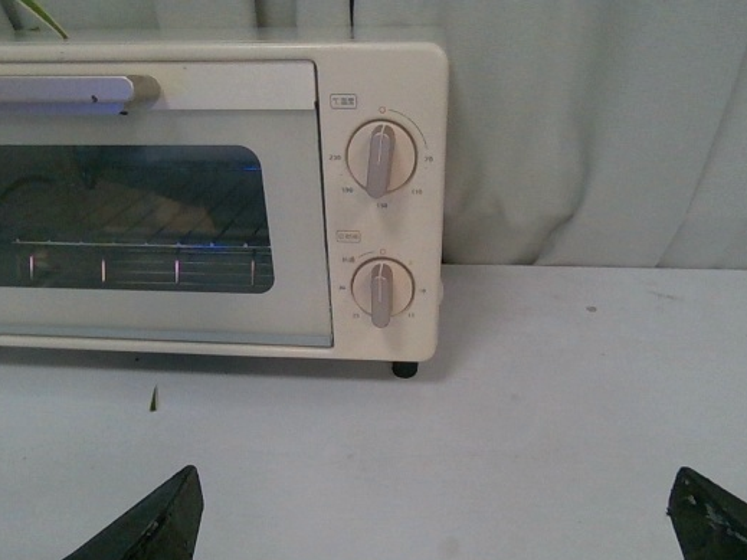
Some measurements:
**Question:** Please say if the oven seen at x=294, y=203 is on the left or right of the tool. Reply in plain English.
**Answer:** Relative to the end effector, the oven seen at x=294, y=203 falls on the left.

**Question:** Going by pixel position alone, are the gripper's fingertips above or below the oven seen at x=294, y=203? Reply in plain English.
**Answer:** The gripper's fingertips appear below the oven seen at x=294, y=203 in the shot.

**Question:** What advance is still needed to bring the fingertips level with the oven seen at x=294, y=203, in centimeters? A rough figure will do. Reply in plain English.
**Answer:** The forward offset of the oven seen at x=294, y=203 from the gripper's fingertips along the approach axis is 23 cm.

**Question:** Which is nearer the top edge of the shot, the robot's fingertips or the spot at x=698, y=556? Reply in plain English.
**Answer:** The robot's fingertips are nearer the top of the shot than the spot at x=698, y=556.

